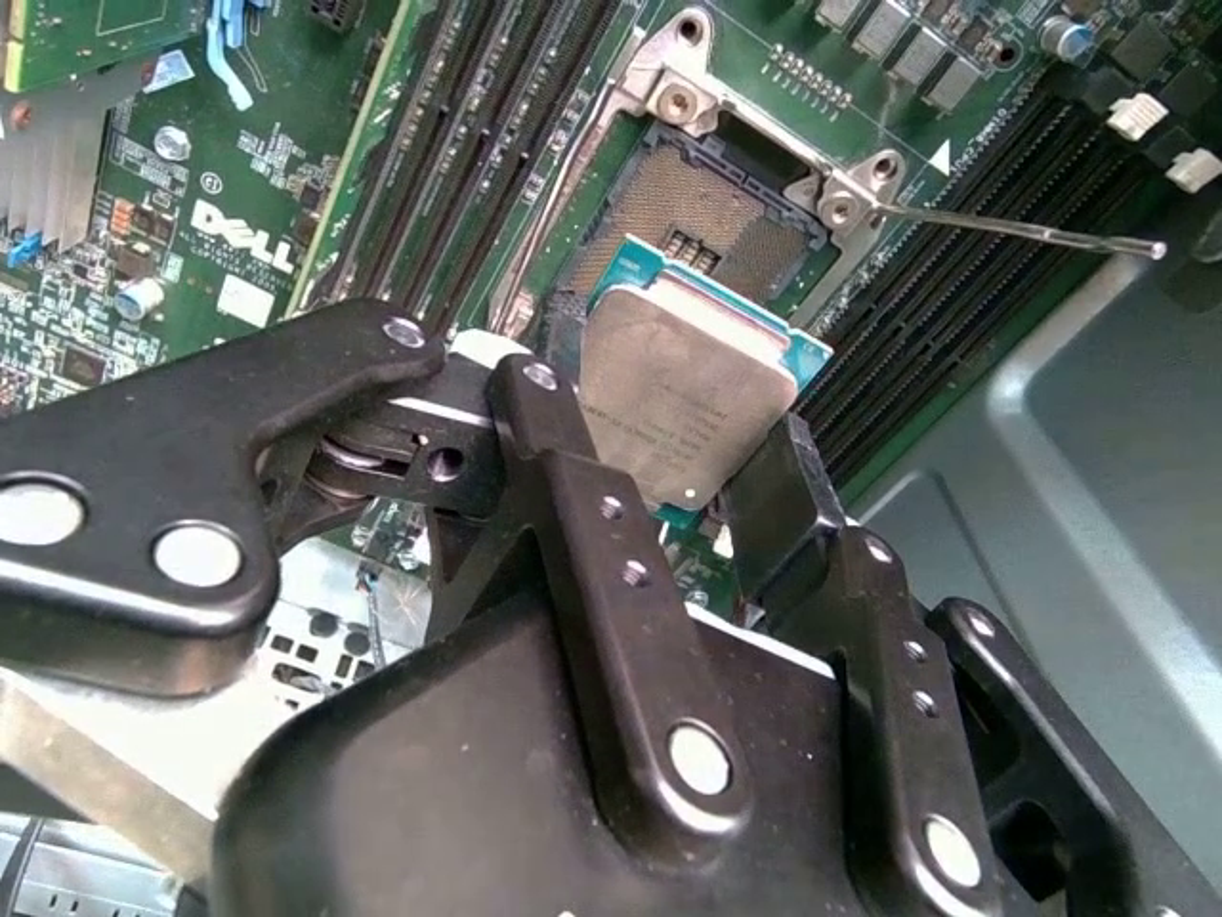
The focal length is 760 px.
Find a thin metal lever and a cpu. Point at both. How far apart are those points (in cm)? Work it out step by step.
Thin metal lever: at (1032, 228), depth ≈ 13.6 cm
Cpu: at (692, 383), depth ≈ 14.4 cm
Offset in the image plane ≈ 6.7 cm
Depth offset = 14.4 - 13.6 = 0.8 cm
Total distance = √(offset in the image plane² + depth offset²) = √(6.7² + 0.8²) = 6.7 cm
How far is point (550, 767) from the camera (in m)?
0.061
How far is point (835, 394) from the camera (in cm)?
21.2
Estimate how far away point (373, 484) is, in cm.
10.2
